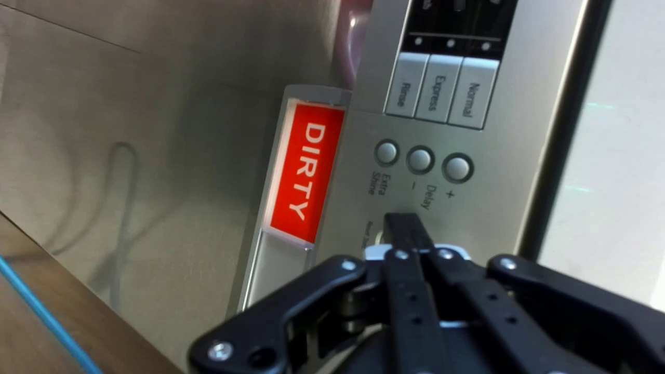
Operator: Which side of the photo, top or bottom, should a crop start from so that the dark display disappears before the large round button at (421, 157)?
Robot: top
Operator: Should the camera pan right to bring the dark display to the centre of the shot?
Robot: yes
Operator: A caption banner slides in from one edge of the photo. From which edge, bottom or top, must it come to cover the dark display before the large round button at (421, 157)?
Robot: top
